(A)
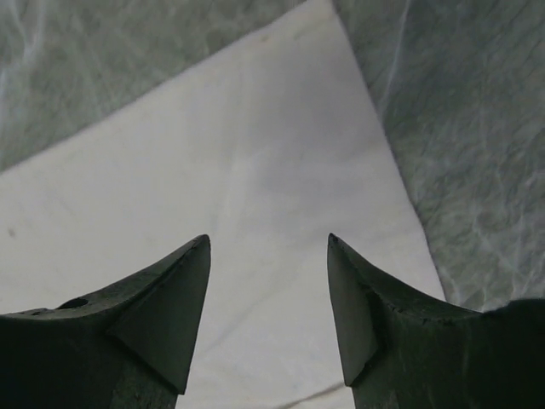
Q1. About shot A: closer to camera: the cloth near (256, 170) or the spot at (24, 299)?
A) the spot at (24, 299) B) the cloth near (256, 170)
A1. B) the cloth near (256, 170)

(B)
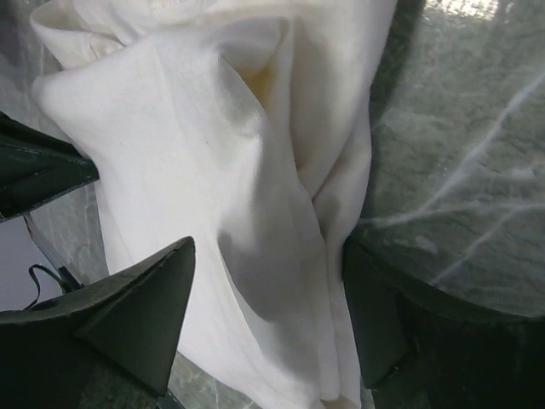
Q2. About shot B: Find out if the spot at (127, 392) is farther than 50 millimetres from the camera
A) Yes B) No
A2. A) Yes

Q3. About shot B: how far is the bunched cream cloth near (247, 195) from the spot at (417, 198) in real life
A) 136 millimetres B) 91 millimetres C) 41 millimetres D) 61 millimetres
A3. D) 61 millimetres

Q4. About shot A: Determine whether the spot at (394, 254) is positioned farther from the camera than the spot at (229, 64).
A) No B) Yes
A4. B) Yes

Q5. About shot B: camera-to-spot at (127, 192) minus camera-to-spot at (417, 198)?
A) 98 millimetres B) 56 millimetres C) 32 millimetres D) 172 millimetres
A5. A) 98 millimetres

